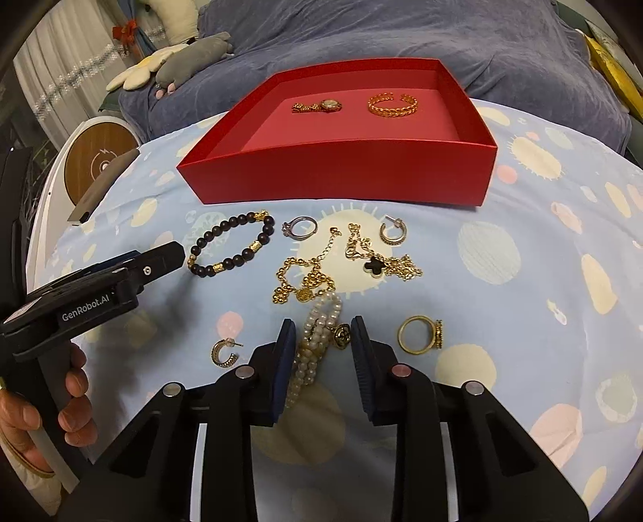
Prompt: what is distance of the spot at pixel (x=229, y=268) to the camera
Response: 7 in

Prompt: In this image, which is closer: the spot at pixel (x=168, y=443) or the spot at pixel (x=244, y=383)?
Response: The spot at pixel (x=168, y=443)

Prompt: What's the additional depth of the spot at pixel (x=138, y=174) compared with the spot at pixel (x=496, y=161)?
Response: 6 in

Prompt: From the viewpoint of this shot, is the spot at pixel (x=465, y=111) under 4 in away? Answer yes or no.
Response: No

